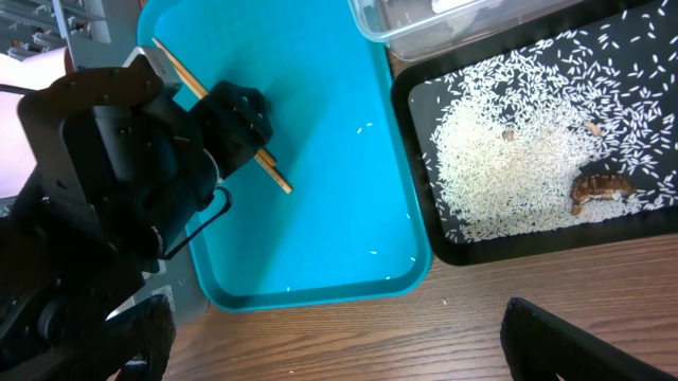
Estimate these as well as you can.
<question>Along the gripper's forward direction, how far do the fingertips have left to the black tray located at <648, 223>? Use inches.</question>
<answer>6.8</answer>
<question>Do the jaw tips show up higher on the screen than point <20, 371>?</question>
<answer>yes</answer>
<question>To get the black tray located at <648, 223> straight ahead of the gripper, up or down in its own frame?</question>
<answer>down</answer>
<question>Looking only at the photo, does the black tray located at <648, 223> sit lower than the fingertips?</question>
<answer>no</answer>
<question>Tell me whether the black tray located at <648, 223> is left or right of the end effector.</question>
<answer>right</answer>
